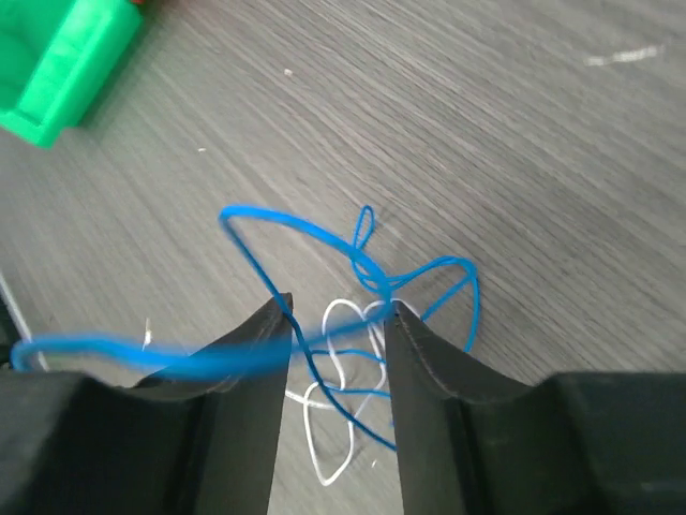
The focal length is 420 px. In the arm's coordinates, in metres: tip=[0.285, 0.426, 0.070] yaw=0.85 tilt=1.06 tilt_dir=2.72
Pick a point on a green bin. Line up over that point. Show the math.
Green bin: at (64, 64)
Going straight down, the gripper lands at: (392, 307)
Gap right in the image ≈ -0.204 m
Gap up in the image ≈ 0.154 m
Image right, in the arm's axes = (cos(yaw), sin(yaw)) = (cos(0.85), sin(0.85)) = (0.660, 0.751)
Image up, in the arm's axes = (-sin(yaw), cos(yaw)) = (-0.751, 0.660)
Move = gap right × image right + gap up × image up = -0.204 × (0.660, 0.751) + 0.154 × (-0.751, 0.660) = (-0.250, -0.052) m
Goal = tip + move = (0.285, 0.426) + (-0.250, -0.052) = (0.035, 0.374) m
Length of the move = √((-0.250)² + (-0.052)²) = 0.255 m
Lined up to begin with (within 0.02 m)? 0.255 ≥ 0.02, so no
